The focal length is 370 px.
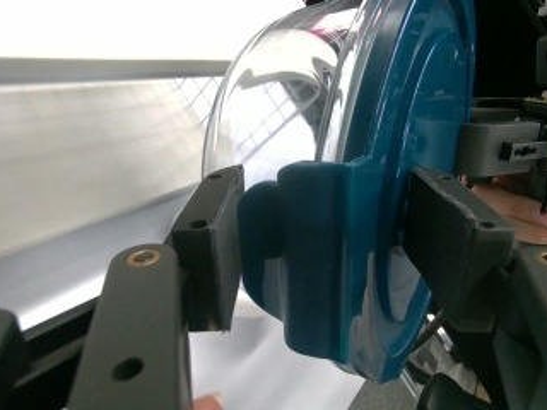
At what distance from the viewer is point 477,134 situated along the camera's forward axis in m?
0.18

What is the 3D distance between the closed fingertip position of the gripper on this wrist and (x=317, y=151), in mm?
11

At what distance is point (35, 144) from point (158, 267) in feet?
0.99

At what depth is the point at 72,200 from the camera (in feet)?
1.03

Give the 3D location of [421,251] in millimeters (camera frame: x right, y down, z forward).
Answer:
(42, 13, 103)

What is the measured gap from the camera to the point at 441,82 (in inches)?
6.09

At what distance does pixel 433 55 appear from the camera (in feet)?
0.43

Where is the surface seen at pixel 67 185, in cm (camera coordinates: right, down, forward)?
(-16.8, -1.6, 31.8)

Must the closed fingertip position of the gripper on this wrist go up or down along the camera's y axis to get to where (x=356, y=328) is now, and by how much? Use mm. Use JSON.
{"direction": "down", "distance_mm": 40}

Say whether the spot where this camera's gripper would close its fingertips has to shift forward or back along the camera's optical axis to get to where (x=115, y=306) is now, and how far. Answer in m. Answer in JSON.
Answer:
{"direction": "back", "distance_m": 0.043}

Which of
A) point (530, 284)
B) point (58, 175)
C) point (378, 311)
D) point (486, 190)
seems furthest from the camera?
point (58, 175)

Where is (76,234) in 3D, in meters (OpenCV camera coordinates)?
(-0.162, 0.025, 0.319)

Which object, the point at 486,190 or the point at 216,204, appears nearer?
the point at 216,204

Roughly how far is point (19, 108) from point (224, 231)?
31.8 cm

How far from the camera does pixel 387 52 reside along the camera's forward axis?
0.10 metres

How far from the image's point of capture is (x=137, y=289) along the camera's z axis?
6.8cm

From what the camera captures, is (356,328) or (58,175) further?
(58,175)

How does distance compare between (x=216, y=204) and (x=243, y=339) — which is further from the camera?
(x=243, y=339)

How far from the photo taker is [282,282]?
0.10 m

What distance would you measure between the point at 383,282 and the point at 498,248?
0.05 m

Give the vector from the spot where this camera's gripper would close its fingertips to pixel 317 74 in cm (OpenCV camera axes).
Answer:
(0.2, -4.0, 2.0)

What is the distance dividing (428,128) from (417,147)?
17 millimetres

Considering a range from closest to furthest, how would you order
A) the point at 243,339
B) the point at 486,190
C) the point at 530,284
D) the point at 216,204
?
the point at 530,284, the point at 216,204, the point at 486,190, the point at 243,339

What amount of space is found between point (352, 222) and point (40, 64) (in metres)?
0.12

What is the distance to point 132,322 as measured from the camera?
60mm

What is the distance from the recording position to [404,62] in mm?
105
